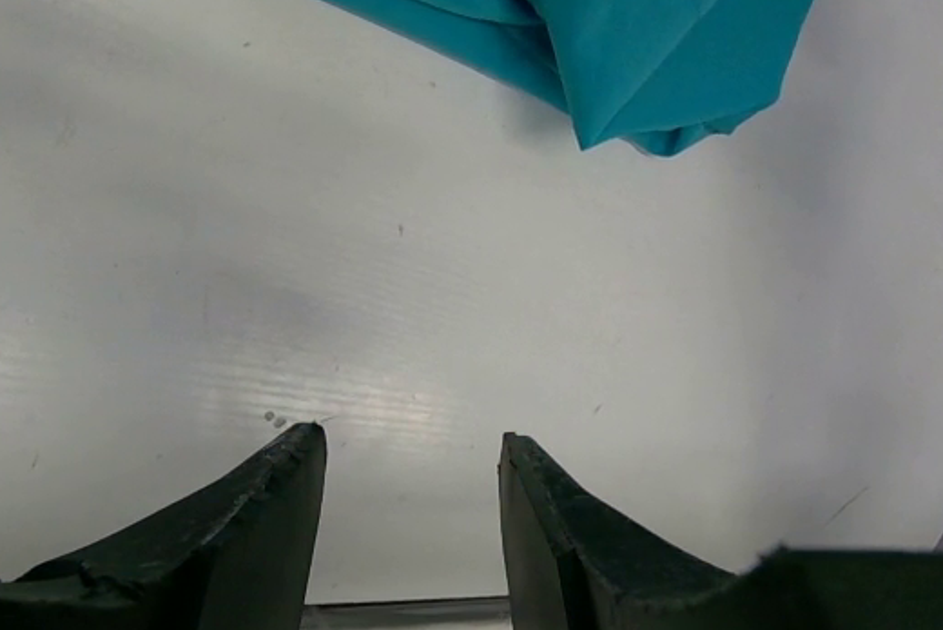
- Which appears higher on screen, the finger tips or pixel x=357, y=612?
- The finger tips.
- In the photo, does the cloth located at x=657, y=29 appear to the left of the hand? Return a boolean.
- False
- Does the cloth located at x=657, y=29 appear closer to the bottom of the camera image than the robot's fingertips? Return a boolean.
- False.
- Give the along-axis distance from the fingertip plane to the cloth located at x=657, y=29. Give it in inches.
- Roughly 5 inches.
